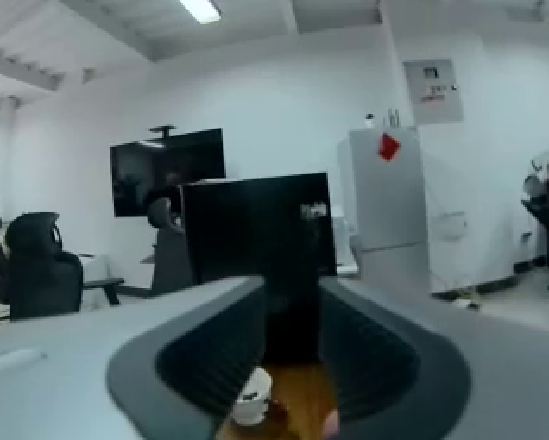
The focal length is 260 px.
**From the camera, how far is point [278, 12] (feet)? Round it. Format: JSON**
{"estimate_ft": 6}

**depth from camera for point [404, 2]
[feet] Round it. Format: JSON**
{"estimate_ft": 6}

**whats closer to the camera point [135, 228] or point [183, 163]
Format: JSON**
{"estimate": "point [183, 163]"}

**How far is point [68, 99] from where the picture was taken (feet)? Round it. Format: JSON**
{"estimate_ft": 9}

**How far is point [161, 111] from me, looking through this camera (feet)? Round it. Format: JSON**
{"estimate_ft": 8}

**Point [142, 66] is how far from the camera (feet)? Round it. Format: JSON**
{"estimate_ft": 8}

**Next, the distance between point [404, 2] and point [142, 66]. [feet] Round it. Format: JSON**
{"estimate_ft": 10}

